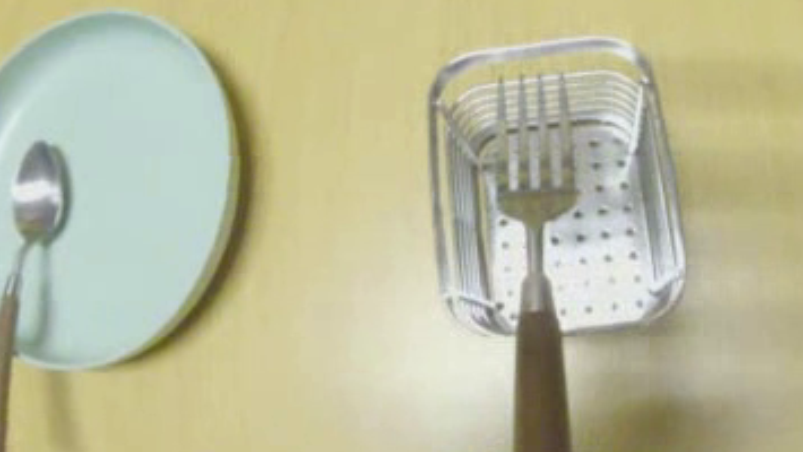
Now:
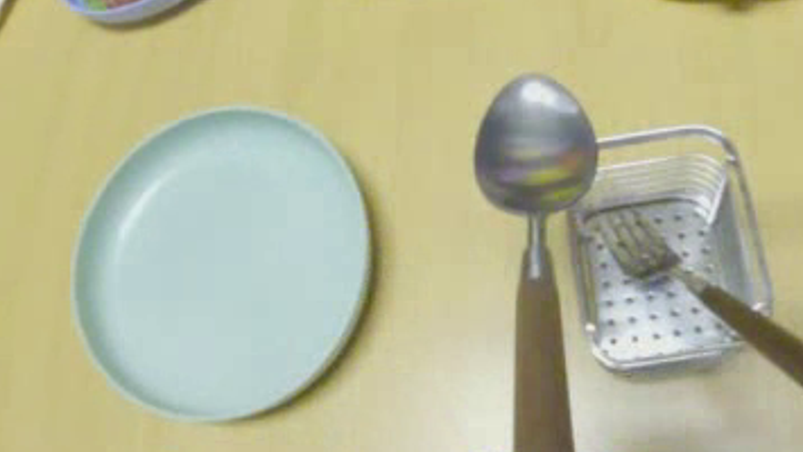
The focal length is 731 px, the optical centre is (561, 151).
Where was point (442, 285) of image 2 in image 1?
[320, 211]
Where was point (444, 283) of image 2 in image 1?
[322, 208]
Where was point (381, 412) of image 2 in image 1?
[251, 359]
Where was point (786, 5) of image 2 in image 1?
out of view
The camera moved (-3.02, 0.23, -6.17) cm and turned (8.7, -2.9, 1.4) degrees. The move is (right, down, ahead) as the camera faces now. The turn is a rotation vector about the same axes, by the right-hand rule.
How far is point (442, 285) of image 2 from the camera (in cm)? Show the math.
Same point in image 1: (320, 211)
Lens distortion: too large to triangulate
Depth by eye: about 38.3 cm
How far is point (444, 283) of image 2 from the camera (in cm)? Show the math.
Same point in image 1: (322, 208)
Lens distortion: too large to triangulate
Depth by eye: about 38.3 cm
